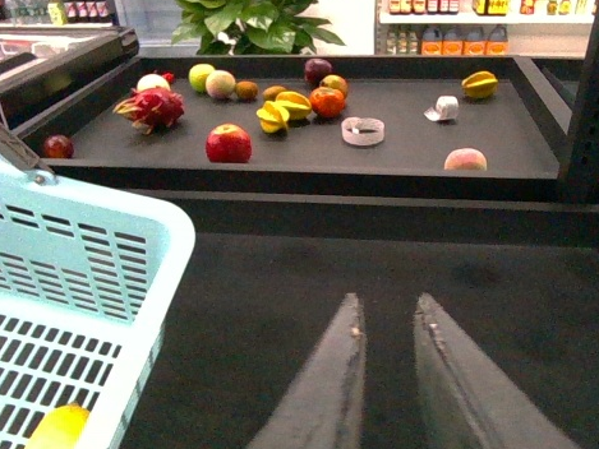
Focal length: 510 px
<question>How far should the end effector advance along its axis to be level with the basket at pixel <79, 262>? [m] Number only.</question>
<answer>0.293</answer>
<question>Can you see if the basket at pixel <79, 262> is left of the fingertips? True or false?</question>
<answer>true</answer>
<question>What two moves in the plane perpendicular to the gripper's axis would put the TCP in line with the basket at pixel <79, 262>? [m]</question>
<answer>0.243 to the left and 0.218 down</answer>
